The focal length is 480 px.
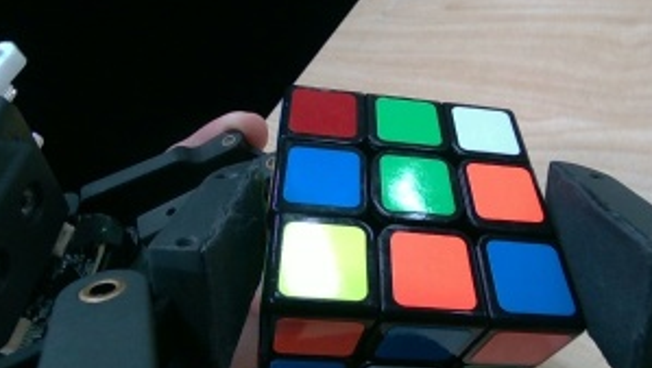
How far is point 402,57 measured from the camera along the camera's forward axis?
0.368m

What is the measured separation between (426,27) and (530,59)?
126 millimetres

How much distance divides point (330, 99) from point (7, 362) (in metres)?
0.096

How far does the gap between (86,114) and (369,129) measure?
0.948 metres

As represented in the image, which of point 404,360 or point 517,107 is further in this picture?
point 517,107

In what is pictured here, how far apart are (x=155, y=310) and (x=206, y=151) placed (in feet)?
0.323

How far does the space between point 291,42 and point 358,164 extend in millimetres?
1024

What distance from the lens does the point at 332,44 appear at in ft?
1.591

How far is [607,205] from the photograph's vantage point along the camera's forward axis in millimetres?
72

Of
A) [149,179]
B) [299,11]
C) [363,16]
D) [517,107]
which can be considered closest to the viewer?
[149,179]

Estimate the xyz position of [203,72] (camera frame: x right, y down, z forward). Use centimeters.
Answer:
(-25.0, -23.1, 99.4)

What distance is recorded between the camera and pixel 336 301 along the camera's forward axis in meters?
0.074

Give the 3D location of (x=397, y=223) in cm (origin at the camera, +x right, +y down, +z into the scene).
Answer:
(1.3, 0.7, 8.5)

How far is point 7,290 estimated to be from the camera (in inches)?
4.42

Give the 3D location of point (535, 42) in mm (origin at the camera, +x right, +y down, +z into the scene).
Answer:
(124, -84, 268)

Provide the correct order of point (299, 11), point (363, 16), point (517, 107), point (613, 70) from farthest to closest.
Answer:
point (299, 11) → point (363, 16) → point (517, 107) → point (613, 70)

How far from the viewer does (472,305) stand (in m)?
0.075

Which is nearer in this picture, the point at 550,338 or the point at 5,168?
the point at 550,338

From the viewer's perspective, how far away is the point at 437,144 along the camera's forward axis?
9.9cm

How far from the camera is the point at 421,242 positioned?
0.271ft

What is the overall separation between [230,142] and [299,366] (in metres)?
0.084

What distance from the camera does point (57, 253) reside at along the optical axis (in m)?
0.133
